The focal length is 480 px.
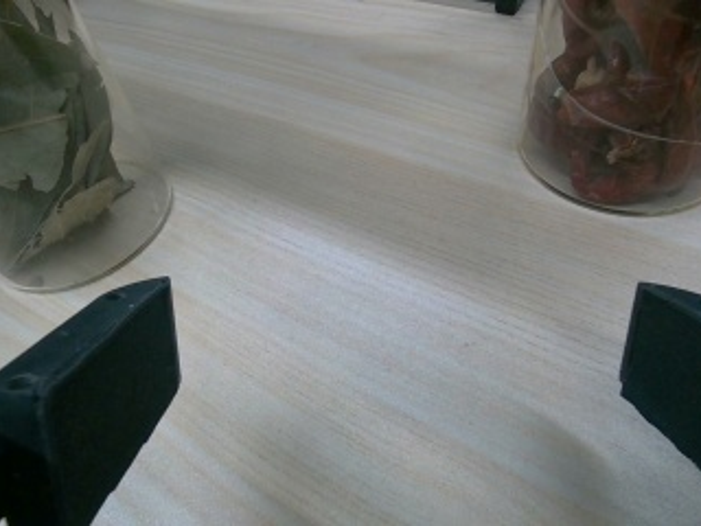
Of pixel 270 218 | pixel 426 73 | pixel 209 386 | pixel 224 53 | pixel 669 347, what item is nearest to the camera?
pixel 669 347

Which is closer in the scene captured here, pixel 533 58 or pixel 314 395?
pixel 314 395

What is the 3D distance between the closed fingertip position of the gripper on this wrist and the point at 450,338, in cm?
2.5

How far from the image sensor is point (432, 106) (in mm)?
187

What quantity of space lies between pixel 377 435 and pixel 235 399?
0.037 metres

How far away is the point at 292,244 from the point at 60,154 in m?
0.070

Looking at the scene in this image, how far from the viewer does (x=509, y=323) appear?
0.412ft

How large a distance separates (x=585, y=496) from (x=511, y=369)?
31mm

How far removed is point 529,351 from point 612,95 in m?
0.069

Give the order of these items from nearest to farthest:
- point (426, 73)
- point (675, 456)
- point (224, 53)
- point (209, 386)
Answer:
1. point (675, 456)
2. point (209, 386)
3. point (426, 73)
4. point (224, 53)

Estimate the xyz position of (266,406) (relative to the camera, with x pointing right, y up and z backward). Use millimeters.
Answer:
(-21, -36, -119)

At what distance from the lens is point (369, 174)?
16.7cm

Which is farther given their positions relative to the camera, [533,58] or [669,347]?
[533,58]

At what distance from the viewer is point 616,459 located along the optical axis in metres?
0.103

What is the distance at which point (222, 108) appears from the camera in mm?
202

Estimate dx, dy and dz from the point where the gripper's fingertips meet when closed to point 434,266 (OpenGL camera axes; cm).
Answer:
(1.5, 0.5, -2.7)

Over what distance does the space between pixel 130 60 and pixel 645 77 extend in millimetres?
228

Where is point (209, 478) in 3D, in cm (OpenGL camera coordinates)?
(-3.3, -5.0, -11.0)

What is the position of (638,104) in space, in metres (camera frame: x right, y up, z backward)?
(0.073, 0.040, -0.119)

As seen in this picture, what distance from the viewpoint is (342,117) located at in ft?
0.620

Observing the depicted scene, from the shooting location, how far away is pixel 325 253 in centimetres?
14.7

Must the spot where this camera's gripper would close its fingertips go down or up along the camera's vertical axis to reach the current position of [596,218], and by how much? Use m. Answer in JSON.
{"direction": "up", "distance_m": 0.020}

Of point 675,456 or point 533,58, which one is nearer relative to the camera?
point 675,456

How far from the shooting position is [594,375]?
0.114 m

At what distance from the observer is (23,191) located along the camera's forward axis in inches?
5.17

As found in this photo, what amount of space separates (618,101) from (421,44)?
0.116 metres

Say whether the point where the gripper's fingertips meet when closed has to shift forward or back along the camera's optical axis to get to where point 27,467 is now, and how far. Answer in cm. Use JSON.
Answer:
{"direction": "back", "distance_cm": 5.7}
